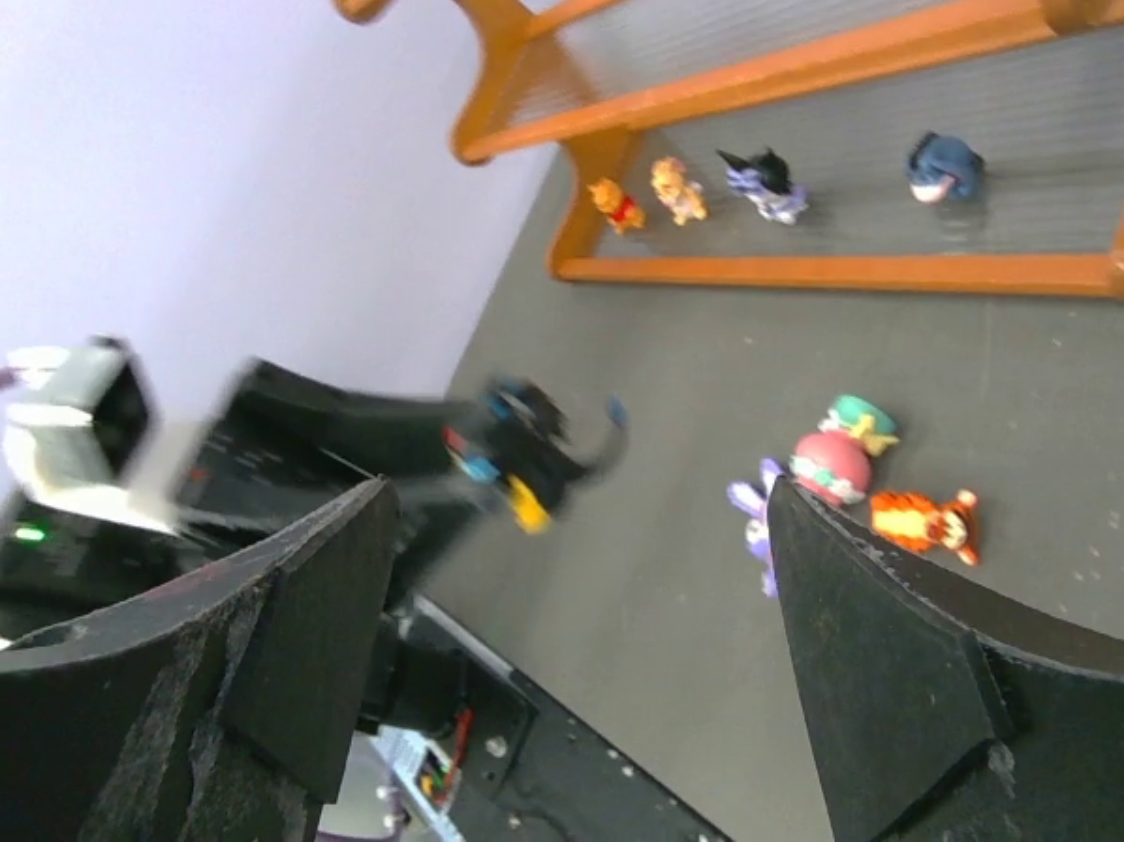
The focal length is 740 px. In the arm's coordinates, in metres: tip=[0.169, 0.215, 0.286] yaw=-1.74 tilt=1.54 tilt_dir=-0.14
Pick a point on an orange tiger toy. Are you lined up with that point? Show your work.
Orange tiger toy: at (921, 523)
Spot straight below the gripper: (1046, 731)
Offset right in the picture ≈ -0.017 m
Offset up in the picture ≈ 0.092 m
Picture right, in the arm's axes = (cos(yaw), sin(yaw)) = (cos(-1.74), sin(-1.74)) = (-0.168, -0.986)
Picture up, in the arm's axes = (-sin(yaw), cos(yaw)) = (0.986, -0.168)
Move = offset right × picture right + offset up × picture up = -0.017 × (-0.168, -0.986) + 0.092 × (0.986, -0.168) = (0.094, 0.001) m
Goal = tip + move = (0.169, 0.215) + (0.094, 0.001) = (0.263, 0.216) m
Length of the move = √(0.094² + 0.001²) = 0.094 m
Lined up (within 0.02 m)? 0.094 ≥ 0.02, so no
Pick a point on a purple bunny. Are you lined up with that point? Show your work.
Purple bunny: at (745, 495)
Spot straight below the gripper: (1046, 731)
Offset right in the picture ≈ -0.120 m
Offset up in the picture ≈ 0.154 m
Picture right, in the arm's axes = (cos(yaw), sin(yaw)) = (cos(-1.74), sin(-1.74)) = (-0.168, -0.986)
Picture up, in the arm's axes = (-sin(yaw), cos(yaw)) = (0.986, -0.168)
Move = offset right × picture right + offset up × picture up = -0.120 × (-0.168, -0.986) + 0.154 × (0.986, -0.168) = (0.172, 0.092) m
Goal = tip + move = (0.169, 0.215) + (0.172, 0.092) = (0.341, 0.307) m
Length of the move = √(0.172² + 0.092²) = 0.195 m
Lined up (within 0.02 m)? 0.195 ≥ 0.02, so no
